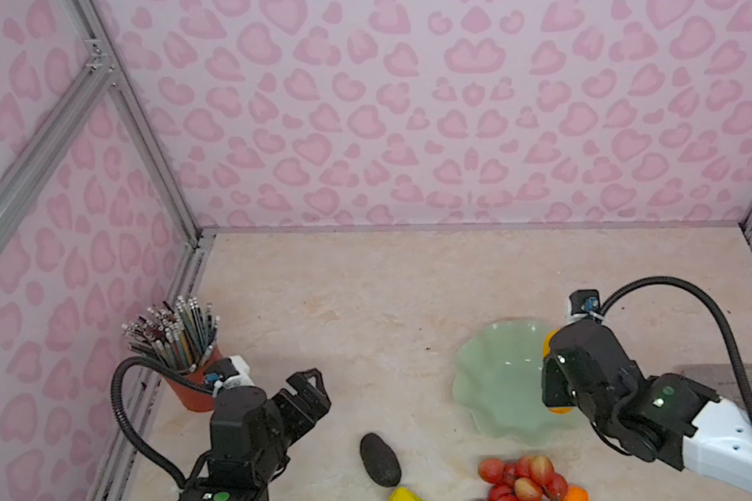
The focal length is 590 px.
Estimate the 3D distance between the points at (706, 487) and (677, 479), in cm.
4.3
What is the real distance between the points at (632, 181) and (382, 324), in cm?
58.1
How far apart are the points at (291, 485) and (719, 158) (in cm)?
98.2
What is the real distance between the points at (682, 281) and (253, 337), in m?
0.746
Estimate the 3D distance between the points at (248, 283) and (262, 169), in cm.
22.7
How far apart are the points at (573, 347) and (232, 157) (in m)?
0.812
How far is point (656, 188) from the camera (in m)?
1.204
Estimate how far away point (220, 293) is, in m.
1.141
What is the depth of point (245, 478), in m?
0.633
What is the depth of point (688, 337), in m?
1.063
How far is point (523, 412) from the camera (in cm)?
95.4
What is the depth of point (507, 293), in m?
1.120
